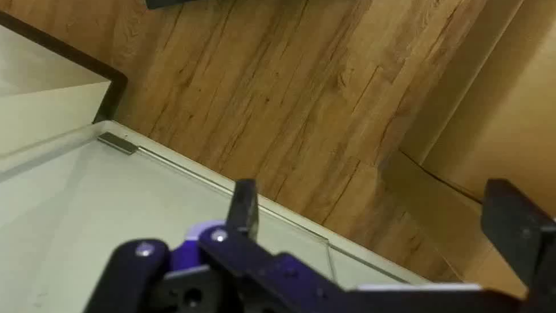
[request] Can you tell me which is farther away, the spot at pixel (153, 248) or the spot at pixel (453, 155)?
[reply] Between the spot at pixel (153, 248) and the spot at pixel (453, 155), the greater distance from the camera belongs to the spot at pixel (453, 155).
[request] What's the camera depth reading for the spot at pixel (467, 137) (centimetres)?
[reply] The distance between the lens and the spot at pixel (467, 137) is 89.9 centimeters.
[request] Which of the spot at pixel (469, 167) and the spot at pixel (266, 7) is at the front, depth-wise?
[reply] In the comparison between the spot at pixel (469, 167) and the spot at pixel (266, 7), the closer to the camera is the spot at pixel (469, 167).
